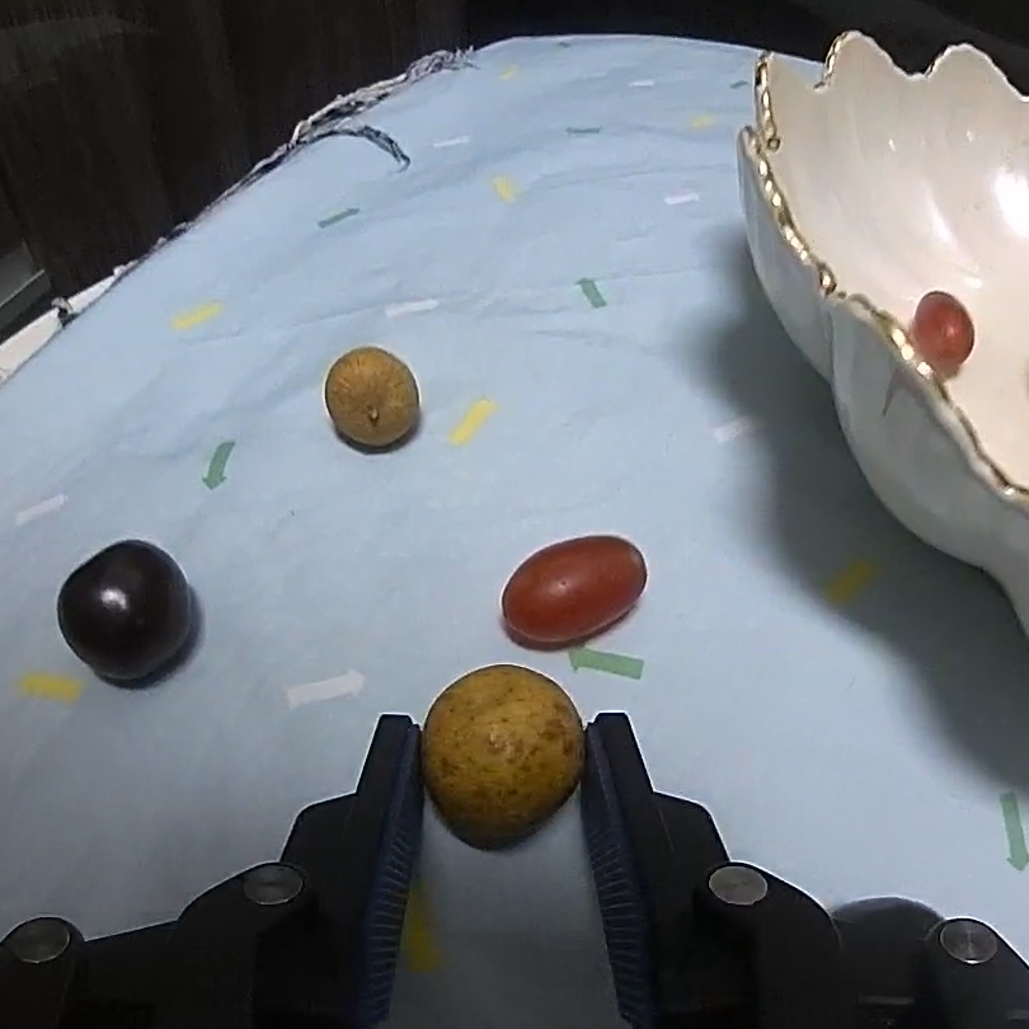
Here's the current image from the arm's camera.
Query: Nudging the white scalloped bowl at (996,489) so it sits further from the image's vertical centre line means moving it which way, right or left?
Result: right
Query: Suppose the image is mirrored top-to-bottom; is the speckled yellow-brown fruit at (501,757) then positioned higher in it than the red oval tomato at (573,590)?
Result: yes
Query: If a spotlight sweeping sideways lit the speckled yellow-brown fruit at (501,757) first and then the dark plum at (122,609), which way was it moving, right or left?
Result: left
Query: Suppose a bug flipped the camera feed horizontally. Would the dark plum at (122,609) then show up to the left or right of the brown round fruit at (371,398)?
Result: right
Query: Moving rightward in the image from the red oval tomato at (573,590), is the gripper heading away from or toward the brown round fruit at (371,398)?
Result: away from
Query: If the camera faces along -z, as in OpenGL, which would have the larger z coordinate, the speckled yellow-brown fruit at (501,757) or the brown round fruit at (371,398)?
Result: the speckled yellow-brown fruit
